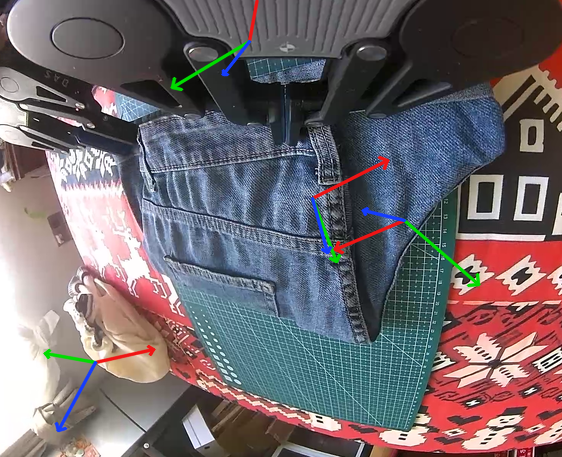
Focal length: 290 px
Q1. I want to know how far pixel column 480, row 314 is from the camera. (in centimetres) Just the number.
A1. 17.6

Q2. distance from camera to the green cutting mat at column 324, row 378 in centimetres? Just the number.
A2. 29.8

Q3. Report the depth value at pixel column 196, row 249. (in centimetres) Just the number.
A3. 24.0

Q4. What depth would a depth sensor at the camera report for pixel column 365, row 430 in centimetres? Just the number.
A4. 33.3

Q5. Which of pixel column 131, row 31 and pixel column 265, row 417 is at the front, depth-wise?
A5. pixel column 131, row 31

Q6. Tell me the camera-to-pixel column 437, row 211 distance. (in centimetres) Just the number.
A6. 16.0

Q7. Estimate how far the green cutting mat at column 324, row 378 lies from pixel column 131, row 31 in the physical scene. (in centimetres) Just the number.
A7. 34.4

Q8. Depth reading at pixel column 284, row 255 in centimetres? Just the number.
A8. 19.5

